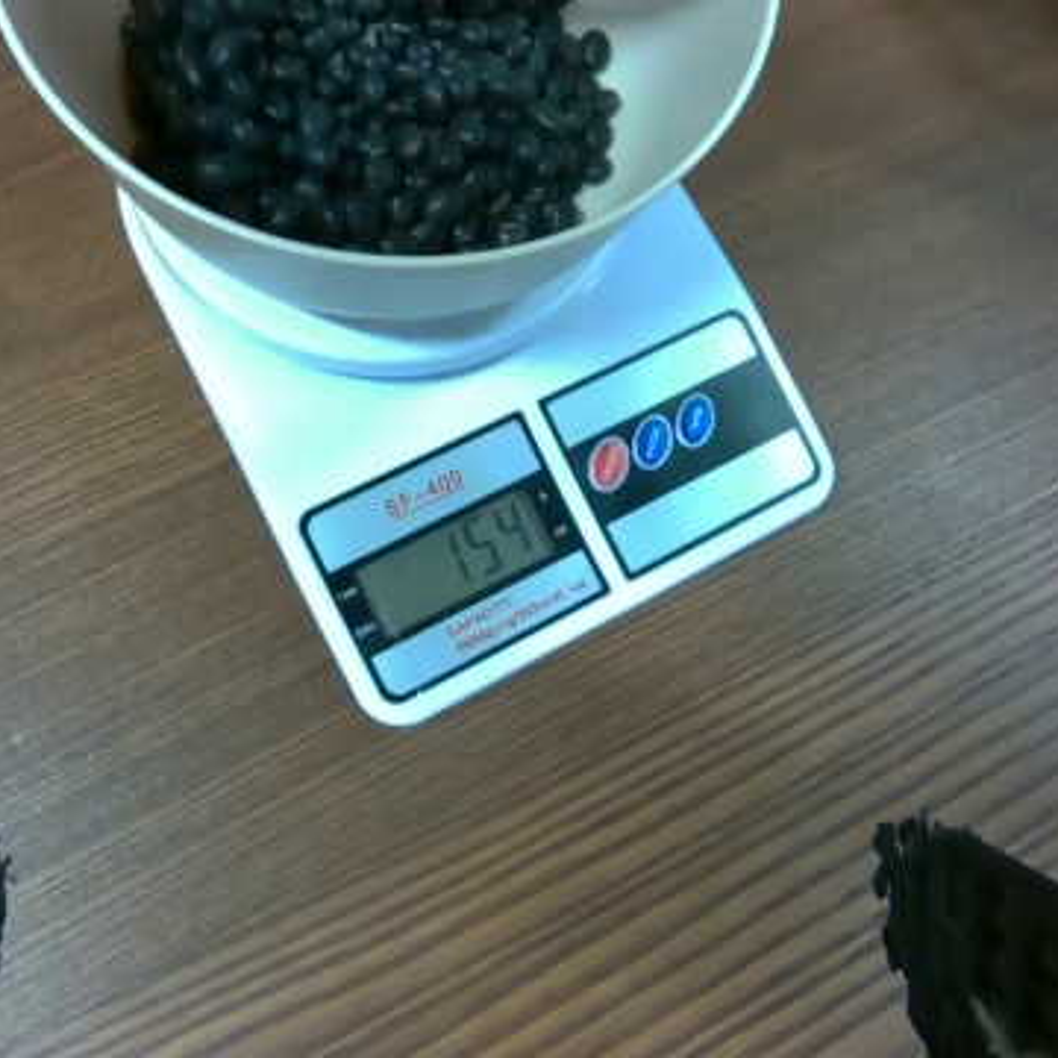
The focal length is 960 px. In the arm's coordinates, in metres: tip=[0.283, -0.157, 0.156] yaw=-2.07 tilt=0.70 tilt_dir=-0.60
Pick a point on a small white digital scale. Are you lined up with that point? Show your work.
Small white digital scale: at (495, 498)
Going straight down, the gripper lands at: (409, 800)
Gap right in the image: about 0.020 m
Gap up in the image: about 0.079 m
Image right, in the arm's axes = (cos(yaw), sin(yaw)) = (cos(-2.07), sin(-2.07)) = (-0.479, -0.878)
Image up, in the arm's axes = (-sin(yaw), cos(yaw)) = (0.878, -0.479)
Move = gap right * image right + gap up * image up = 0.020 * (-0.479, -0.878) + 0.079 * (0.878, -0.479) = (0.060, -0.055) m
Goal = tip + move = (0.283, -0.157) + (0.060, -0.055) = (0.343, -0.212) m
Length of the move = sqrt(0.060^2 + (-0.055)^2) = 0.081 m
Lined up (within 0.02 m)? 0.081 >= 0.02, so no
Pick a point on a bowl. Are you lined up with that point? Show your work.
Bowl: at (689, 42)
Going straight down, the gripper lands at: (409, 800)
Gap right in the image: about 0.062 m
Gap up in the image: about 0.183 m
Image right, in the arm's axes = (cos(yaw), sin(yaw)) = (cos(-2.07), sin(-2.07)) = (-0.479, -0.878)
Image up, in the arm's axes = (-sin(yaw), cos(yaw)) = (0.878, -0.479)
Move = gap right * image right + gap up * image up = 0.062 * (-0.479, -0.878) + 0.183 * (0.878, -0.479) = (0.131, -0.142) m
Goal = tip + move = (0.283, -0.157) + (0.131, -0.142) = (0.414, -0.299) m
Length of the move = sqrt(0.131^2 + (-0.142)^2) = 0.193 m
Lined up (within 0.02 m)? 0.193 >= 0.02, so no
